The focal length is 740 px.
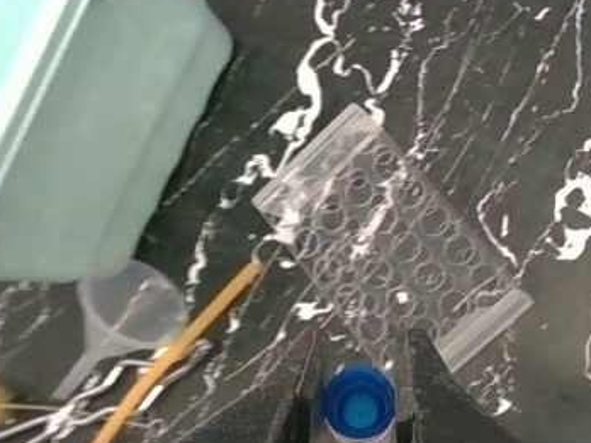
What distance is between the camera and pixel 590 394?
0.332 metres

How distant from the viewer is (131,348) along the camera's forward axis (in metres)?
0.427

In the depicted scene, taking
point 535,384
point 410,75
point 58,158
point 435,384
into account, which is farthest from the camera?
point 410,75

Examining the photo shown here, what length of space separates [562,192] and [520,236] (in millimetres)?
31

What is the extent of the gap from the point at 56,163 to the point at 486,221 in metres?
0.211

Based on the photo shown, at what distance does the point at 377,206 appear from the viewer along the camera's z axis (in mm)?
398

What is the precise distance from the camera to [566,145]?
359 millimetres

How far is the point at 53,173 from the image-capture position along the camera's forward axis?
37.1 cm

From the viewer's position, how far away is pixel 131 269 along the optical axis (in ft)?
1.476

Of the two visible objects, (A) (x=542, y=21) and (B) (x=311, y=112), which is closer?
(A) (x=542, y=21)

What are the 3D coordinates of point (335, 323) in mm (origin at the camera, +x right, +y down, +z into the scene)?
(23, 55, 399)

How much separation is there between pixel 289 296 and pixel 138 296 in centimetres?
9.1

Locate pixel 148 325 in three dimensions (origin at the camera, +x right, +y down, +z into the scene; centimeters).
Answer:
(-8.3, 6.0, 43.8)

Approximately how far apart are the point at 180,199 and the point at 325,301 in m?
0.116

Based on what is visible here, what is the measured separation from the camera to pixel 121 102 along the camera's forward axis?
39.1 centimetres

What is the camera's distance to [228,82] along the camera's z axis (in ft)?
1.512

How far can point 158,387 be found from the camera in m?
0.438

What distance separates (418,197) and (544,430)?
0.135 metres

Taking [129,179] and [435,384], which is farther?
[129,179]

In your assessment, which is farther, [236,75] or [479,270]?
[236,75]

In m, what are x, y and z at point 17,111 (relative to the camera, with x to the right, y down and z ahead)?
(-0.114, -0.045, 0.328)

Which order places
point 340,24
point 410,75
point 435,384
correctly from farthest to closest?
point 340,24 → point 410,75 → point 435,384
